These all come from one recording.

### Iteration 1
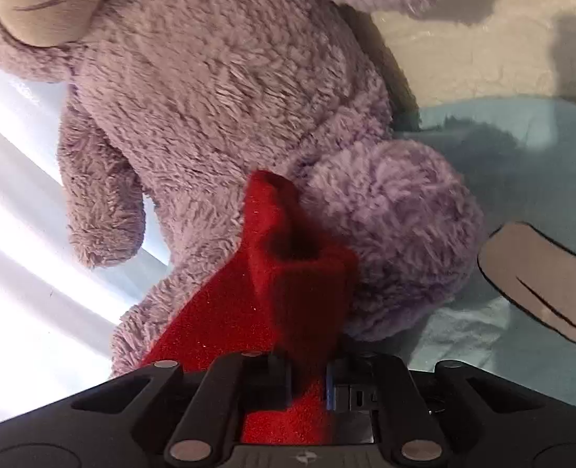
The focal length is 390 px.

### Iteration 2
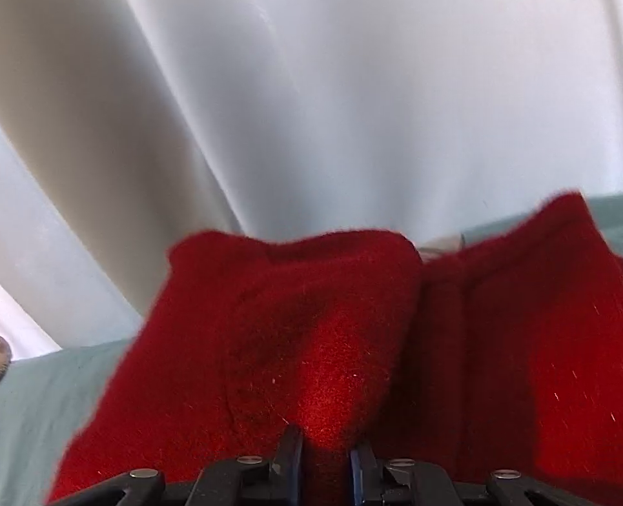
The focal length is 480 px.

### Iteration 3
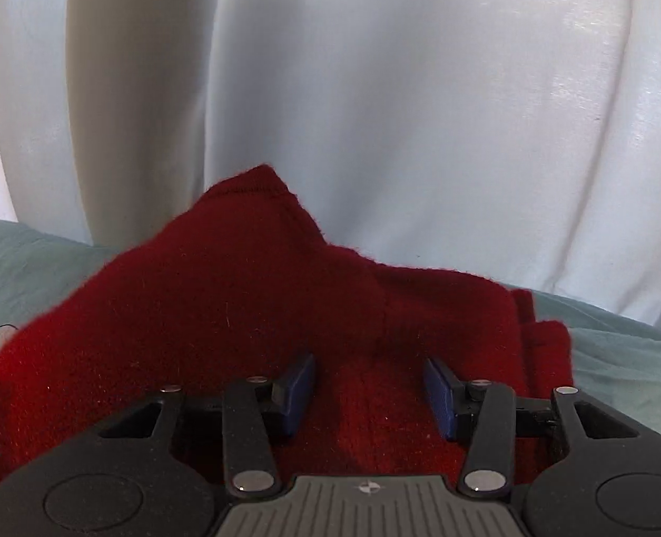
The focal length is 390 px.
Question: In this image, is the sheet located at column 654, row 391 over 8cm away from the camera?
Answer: yes

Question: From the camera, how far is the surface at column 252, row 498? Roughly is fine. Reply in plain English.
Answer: Somewhere near 5cm.

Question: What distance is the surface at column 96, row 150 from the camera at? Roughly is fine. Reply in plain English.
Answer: The camera is 33cm from the surface at column 96, row 150.

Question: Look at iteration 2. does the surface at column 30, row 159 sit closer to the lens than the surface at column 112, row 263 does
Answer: yes

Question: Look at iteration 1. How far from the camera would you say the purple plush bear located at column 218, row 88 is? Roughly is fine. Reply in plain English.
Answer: It's roughly 16cm from the lens.

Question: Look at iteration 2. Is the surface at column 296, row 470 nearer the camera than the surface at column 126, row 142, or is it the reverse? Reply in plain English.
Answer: The surface at column 296, row 470, I think.

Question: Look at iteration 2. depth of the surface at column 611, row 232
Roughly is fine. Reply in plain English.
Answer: Depth: 28cm.

